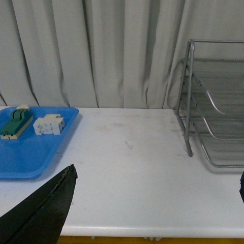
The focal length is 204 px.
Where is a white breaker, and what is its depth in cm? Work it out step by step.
Location: (49, 124)
Opposite edges: (33, 124), (64, 124)
Apparent size = 64 - 33 = 31 px
True size ≈ 8.5 cm
Depth = focal length · true size / apparent size = 204 · 8.5 / 31 = 55.9 cm
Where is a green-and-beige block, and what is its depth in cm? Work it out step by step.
Location: (16, 122)
Opposite edges: (4, 139), (28, 108)
Apparent size = √((28 - 4)² + (139 - 108)²) = 39 px
True size ≈ 12.3 cm
Depth = focal length · true size / apparent size = 204 · 12.3 / 39 = 64.3 cm
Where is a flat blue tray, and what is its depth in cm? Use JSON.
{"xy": [21, 152], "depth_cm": 52.3}
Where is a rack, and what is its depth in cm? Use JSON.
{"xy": [190, 101], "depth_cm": 53.1}
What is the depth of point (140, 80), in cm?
67.6
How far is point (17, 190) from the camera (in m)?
0.419
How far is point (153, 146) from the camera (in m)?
0.559
